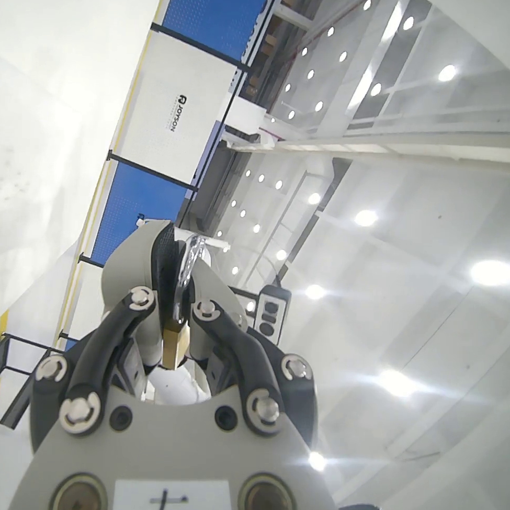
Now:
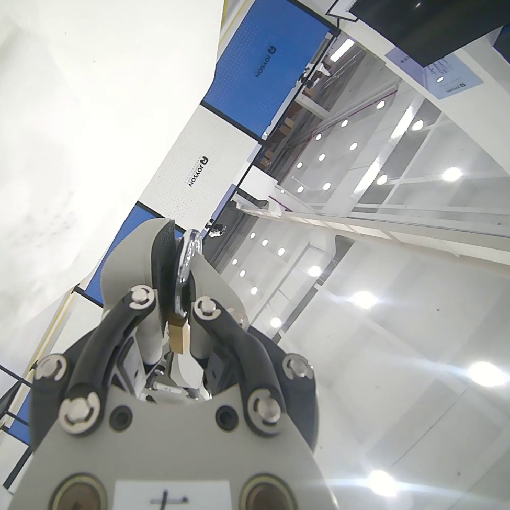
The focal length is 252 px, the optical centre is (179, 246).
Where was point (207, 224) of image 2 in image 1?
[197, 169]
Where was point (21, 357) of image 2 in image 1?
[47, 328]
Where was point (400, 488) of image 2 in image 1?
[411, 389]
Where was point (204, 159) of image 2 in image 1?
[182, 98]
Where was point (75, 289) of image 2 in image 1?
[81, 258]
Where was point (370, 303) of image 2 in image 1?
[372, 220]
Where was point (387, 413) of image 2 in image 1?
[395, 321]
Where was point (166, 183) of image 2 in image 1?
[146, 133]
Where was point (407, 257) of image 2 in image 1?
[407, 168]
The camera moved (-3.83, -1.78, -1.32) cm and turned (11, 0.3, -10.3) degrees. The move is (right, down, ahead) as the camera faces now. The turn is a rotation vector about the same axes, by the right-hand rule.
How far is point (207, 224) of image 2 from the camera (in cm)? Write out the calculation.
Match in image 1: (197, 169)
Lens distortion: small
With the camera's turn undone = (197, 169) rotated by (-11, -0.3, 10.3) degrees = (204, 223)
Parallax in x = 204 - 207 = -3 px, too small to triangulate
Estimated depth ≈ 328.9 cm
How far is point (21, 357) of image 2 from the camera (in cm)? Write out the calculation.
Match in image 1: (47, 328)
Lens distortion: too large to triangulate
Estimated depth ≈ 320.6 cm
